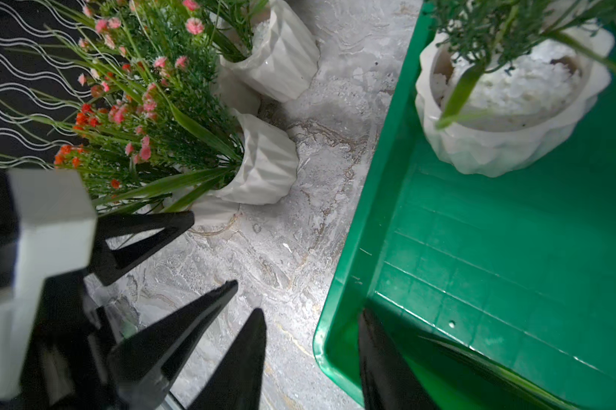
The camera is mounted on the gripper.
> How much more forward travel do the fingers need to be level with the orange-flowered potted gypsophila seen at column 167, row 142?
5.2 in.
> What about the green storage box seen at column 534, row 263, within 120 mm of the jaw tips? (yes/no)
No.
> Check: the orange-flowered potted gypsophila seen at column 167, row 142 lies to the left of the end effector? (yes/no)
Yes.
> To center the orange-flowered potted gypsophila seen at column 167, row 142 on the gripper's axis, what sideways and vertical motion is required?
Left: 4.8 in, up: 0.8 in.
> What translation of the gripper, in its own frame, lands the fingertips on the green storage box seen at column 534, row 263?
Right: 6.1 in, down: 1.6 in, forward: 2.9 in.
